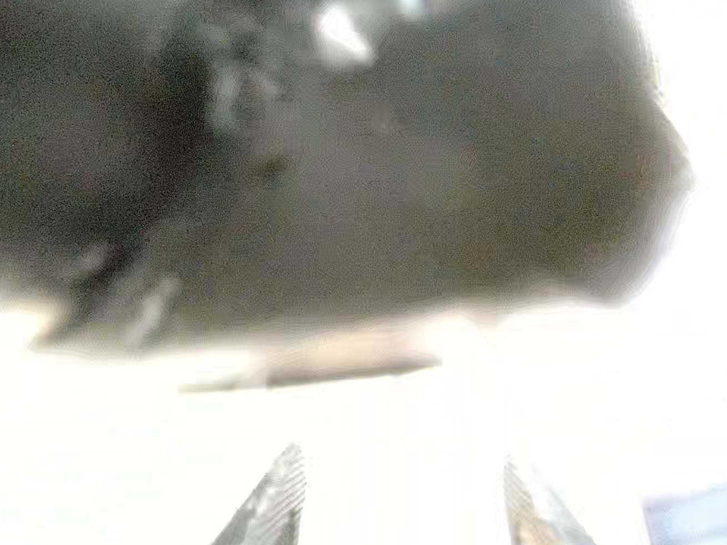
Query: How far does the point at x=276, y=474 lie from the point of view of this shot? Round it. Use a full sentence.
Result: Seen from the camera, the point at x=276, y=474 lies at a depth of 9 cm.
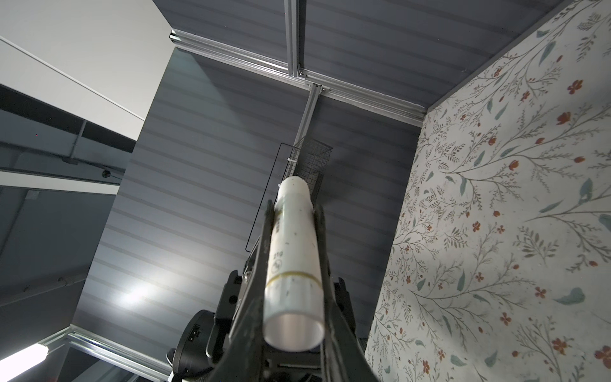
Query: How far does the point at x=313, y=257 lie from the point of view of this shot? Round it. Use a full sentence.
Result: Seen from the camera, the point at x=313, y=257 lies at a depth of 10 cm.
